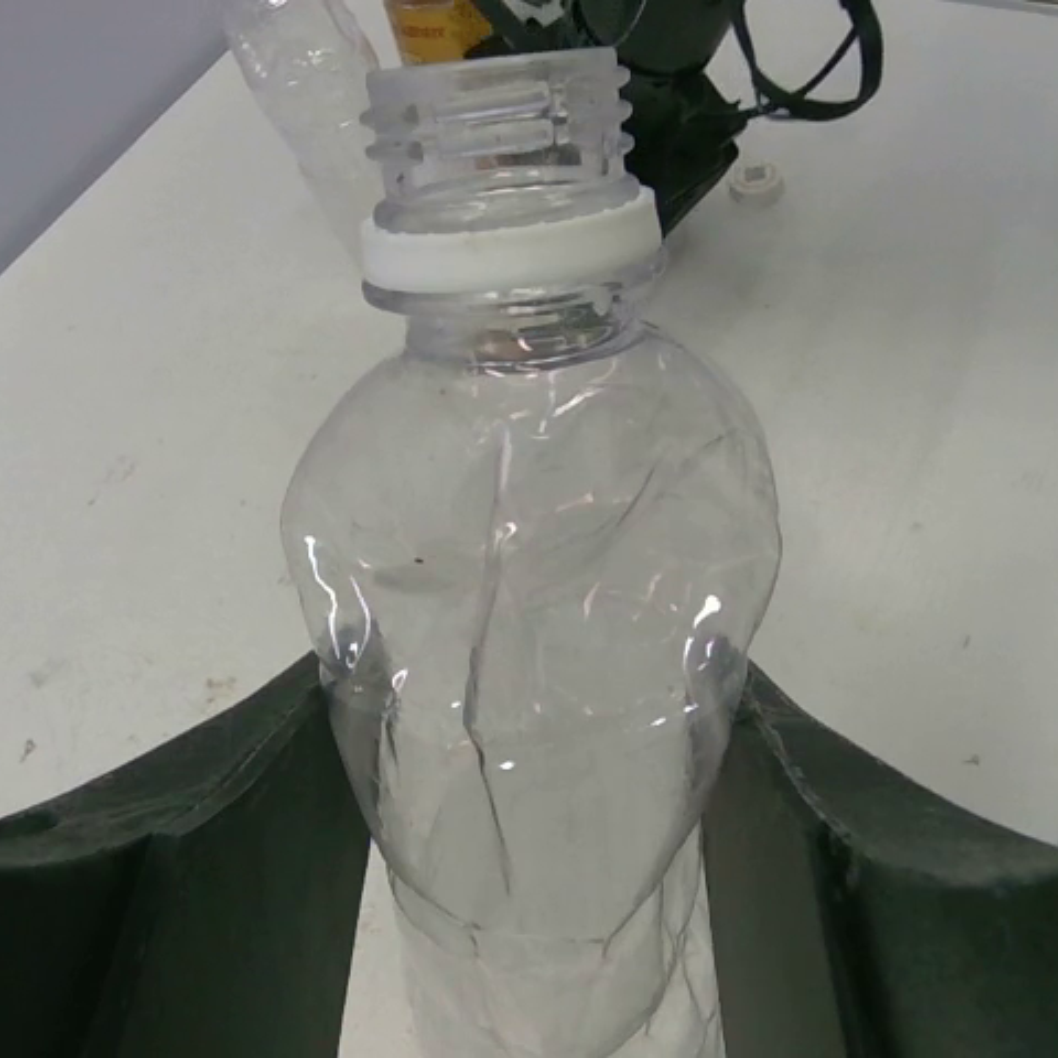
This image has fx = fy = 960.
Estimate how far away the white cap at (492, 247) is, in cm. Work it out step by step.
Actual span ≈ 2.8 cm
Opposite edges: (365, 262), (660, 229)
Apparent span = √((660 - 365)² + (262 - 229)²) = 297 px
Distance from the camera = focal length · actual span / apparent span = 960 · 2.8 / 297 = 9.1 cm
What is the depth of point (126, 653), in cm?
46.8
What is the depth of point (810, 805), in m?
0.082
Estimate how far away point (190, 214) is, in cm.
63.3
